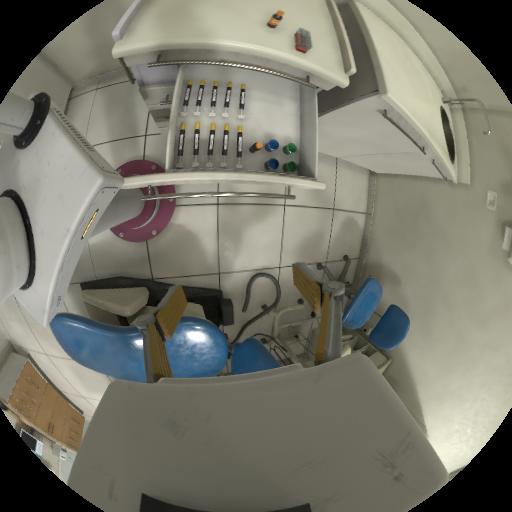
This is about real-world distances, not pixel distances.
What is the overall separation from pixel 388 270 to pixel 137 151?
205.3 cm

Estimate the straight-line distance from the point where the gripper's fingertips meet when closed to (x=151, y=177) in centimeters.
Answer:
29.1

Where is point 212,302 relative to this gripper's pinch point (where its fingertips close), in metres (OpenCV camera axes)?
(-0.275, 0.280, 0.985)

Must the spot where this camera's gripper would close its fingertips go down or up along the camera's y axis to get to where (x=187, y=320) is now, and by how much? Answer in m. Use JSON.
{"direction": "down", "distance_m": 0.242}

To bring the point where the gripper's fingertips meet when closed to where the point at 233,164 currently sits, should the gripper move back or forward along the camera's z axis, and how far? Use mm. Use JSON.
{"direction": "forward", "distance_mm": 252}

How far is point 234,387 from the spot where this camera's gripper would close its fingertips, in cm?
12.7

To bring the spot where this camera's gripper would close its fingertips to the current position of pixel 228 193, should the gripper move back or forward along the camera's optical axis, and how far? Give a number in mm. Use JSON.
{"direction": "forward", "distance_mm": 224}

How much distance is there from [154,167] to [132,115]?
0.423 m

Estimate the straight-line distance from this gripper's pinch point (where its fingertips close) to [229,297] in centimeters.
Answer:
113.7

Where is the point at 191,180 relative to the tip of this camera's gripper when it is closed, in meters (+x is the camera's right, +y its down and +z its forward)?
(-0.112, -0.185, 0.155)

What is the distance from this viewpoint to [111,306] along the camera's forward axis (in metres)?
0.749

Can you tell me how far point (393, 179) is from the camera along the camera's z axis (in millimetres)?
1102

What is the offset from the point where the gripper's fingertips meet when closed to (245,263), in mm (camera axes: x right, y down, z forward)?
(-54, 19, 1045)

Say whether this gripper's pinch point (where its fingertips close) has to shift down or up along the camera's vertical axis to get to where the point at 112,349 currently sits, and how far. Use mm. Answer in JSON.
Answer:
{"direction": "down", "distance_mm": 435}

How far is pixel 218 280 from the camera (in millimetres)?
1189

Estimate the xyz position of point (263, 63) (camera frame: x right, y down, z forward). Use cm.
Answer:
(1.7, -43.3, 23.4)

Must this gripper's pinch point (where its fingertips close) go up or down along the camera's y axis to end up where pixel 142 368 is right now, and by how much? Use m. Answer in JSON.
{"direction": "down", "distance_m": 0.544}

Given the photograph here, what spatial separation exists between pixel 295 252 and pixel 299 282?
118.6 centimetres

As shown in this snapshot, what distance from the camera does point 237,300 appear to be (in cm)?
129.1

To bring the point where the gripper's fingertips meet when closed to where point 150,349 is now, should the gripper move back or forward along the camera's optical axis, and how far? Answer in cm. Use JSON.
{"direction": "back", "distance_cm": 8.7}
